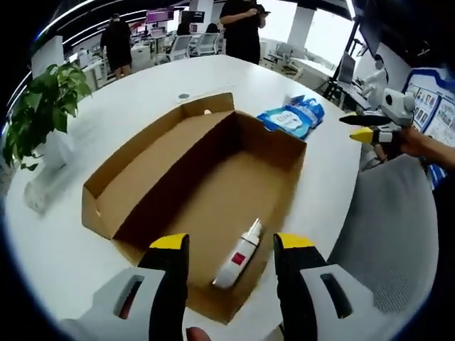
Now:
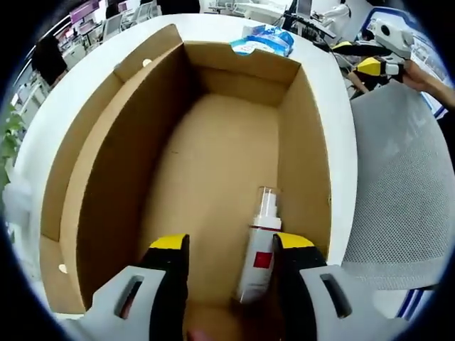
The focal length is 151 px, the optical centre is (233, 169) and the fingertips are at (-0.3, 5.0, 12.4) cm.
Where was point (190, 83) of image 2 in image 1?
[233, 138]
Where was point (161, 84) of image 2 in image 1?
[215, 137]
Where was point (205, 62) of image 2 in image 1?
[246, 128]
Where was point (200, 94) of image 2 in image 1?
[238, 149]
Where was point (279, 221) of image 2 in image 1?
[258, 240]
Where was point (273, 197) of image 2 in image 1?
[259, 226]
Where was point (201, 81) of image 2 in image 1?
[240, 139]
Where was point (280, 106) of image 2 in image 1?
[288, 171]
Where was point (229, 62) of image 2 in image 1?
[260, 134]
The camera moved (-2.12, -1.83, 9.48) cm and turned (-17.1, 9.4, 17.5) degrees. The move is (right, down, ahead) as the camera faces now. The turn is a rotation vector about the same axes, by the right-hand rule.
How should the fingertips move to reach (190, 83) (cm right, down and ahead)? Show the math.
Same point in image 1: (233, 138)
Lens distortion: too large to triangulate
Depth ≈ 19.1 cm
Right of the camera ≈ -6.3 cm
Down from the camera ≈ -12.8 cm
From the fingertips = (right, down, depth) - fingertips = (-6.3, -12.8, 19.1) - (-0.3, 5.0, 12.4) = (-6.0, -17.8, 6.7) cm
Would the fingertips close on that exact spot? no
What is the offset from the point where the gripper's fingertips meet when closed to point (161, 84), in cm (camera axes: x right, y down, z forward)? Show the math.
Same point in image 1: (215, 137)
Lens distortion: too large to triangulate
Depth ≈ 13.0 cm
Right of the camera ≈ -7.7 cm
Down from the camera ≈ -9.2 cm
From the fingertips = (right, down, depth) - fingertips = (-7.7, -9.2, 13.0) - (-0.3, 5.0, 12.4) = (-7.4, -14.2, 0.6) cm
Would the fingertips close on that exact spot? no
